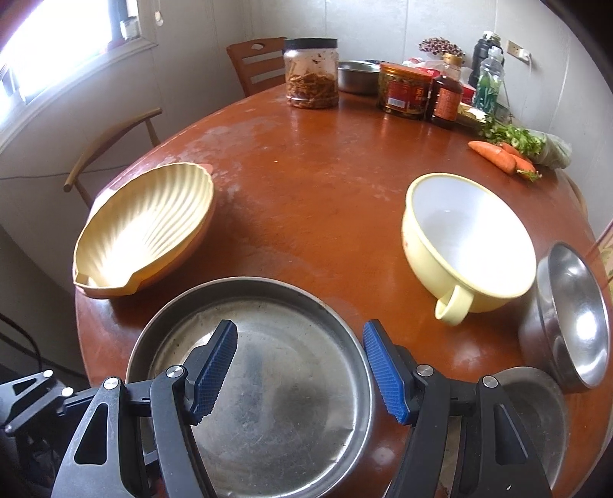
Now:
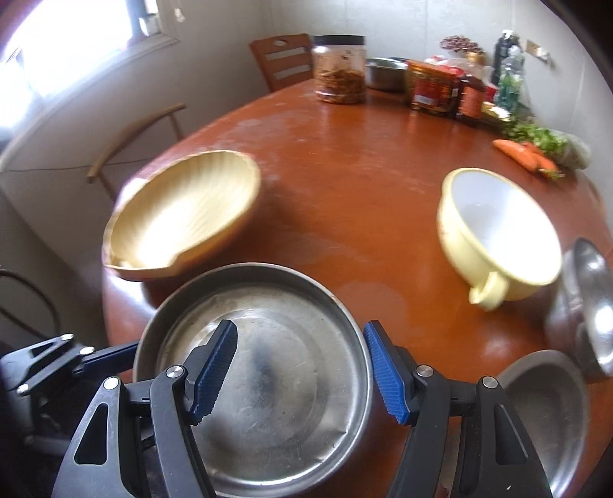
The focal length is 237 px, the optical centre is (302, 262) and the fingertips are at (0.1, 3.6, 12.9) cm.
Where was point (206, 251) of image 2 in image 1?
[162, 269]
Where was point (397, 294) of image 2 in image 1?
[356, 308]
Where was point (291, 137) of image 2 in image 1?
[257, 145]
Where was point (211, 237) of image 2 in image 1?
[167, 254]
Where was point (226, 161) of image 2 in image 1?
[187, 174]
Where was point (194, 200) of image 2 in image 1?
[155, 214]
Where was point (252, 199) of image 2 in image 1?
[207, 214]
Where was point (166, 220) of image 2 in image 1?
[129, 235]
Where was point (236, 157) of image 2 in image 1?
[197, 170]
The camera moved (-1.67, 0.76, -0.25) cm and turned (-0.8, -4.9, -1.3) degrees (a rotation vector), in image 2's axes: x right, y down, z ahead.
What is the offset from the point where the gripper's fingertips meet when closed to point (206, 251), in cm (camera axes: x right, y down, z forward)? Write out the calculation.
In image 1: (162, 269)
Lens distortion: too large to triangulate
Depth by eye: about 14.1 cm
Right of the camera: about -6.0 cm
Down from the camera: about -0.7 cm
Offset = (right, down, depth) - fingertips = (-6.0, -0.7, 14.1) - (0.1, 3.6, 12.9) = (-6.1, -4.3, 1.2) cm
Would the fingertips close on that exact spot? no
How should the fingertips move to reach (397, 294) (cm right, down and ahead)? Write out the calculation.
In image 1: (356, 308)
Lens distortion: too large to triangulate
Depth by eye: about 14.8 cm
Right of the camera: about 6.3 cm
Down from the camera: about 2.1 cm
Offset = (right, down, depth) - fingertips = (6.3, 2.1, 14.8) - (0.1, 3.6, 12.9) = (6.2, -1.5, 1.9) cm
Would the fingertips close on that exact spot? no
